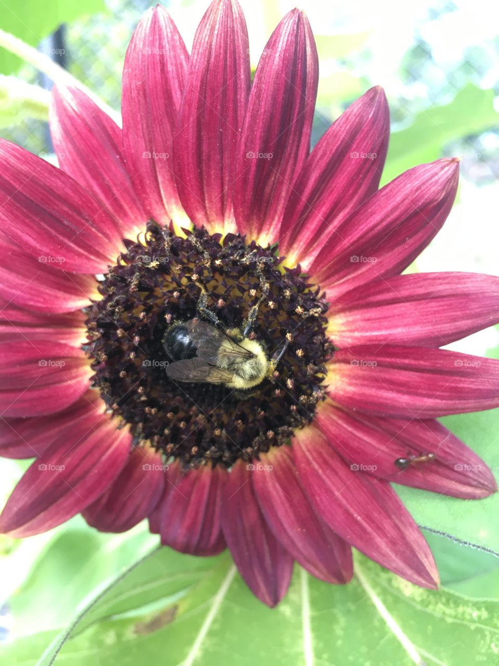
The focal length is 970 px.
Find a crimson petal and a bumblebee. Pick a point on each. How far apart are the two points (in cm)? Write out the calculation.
Crimson petal: at (275, 129), depth ≈ 14.1 cm
Bumblebee: at (215, 355), depth ≈ 16.0 cm
Gap in the image plane ≈ 3.4 cm
Depth gap = 16.0 - 14.1 = 1.9 cm
Distance = √(gap in the image plane² + depth gap²) = √(3.4² + 1.9²) = 3.9 cm
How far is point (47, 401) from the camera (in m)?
0.157
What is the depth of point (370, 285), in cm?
14.8
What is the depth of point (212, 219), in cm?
15.9
